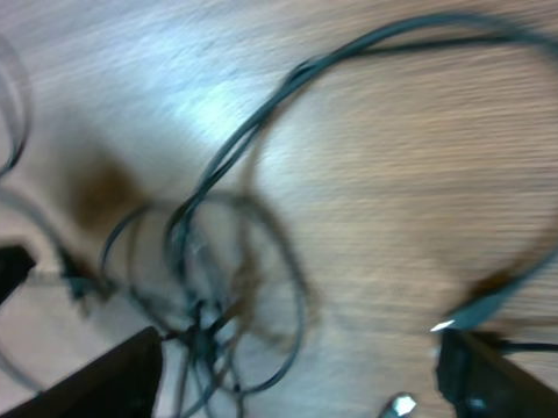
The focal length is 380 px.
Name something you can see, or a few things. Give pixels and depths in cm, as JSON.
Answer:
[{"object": "plug", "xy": [476, 312], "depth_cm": 16.0}]

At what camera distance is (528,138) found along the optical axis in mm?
136

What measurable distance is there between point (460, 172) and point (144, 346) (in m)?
0.131

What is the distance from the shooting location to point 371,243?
0.173 metres

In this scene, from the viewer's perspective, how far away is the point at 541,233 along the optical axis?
142 millimetres

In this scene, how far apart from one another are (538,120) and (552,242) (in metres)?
0.049

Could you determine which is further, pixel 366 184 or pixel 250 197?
pixel 250 197

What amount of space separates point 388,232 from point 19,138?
0.785 ft

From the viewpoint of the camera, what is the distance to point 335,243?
0.590ft

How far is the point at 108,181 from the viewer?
0.230m

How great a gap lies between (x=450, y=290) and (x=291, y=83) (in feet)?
0.385

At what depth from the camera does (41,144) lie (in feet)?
0.808

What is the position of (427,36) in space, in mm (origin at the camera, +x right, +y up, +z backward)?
(58, 68, -143)

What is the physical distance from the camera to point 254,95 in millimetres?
179

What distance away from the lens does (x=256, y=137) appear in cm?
18.4

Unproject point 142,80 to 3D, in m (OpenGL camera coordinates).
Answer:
(-0.071, 0.068, -0.203)

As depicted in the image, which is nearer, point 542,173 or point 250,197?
point 542,173

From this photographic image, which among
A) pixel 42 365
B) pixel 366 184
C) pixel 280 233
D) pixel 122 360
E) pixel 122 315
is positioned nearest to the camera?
pixel 122 360
